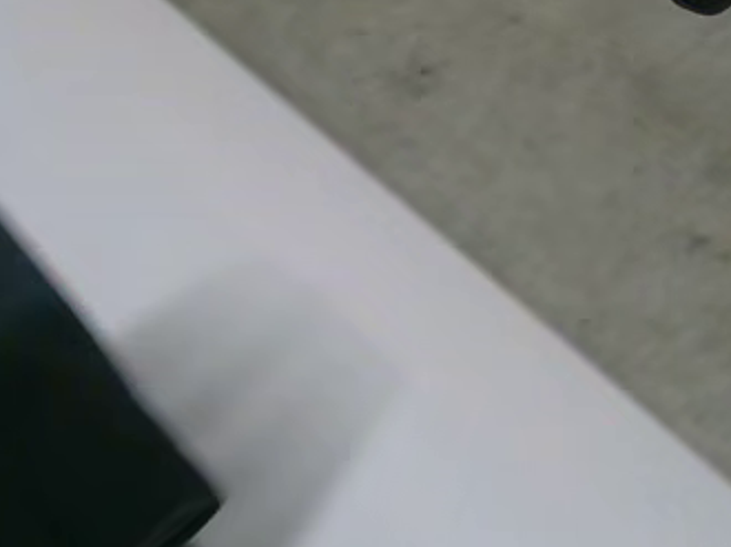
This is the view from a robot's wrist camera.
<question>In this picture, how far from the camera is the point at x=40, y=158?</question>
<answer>approximately 370 millimetres</answer>
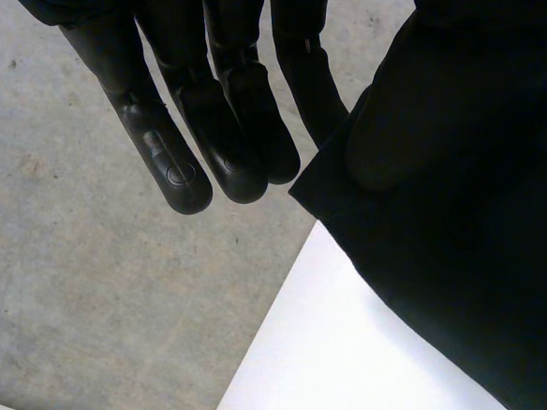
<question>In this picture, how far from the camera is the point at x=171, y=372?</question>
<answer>approximately 580 millimetres</answer>
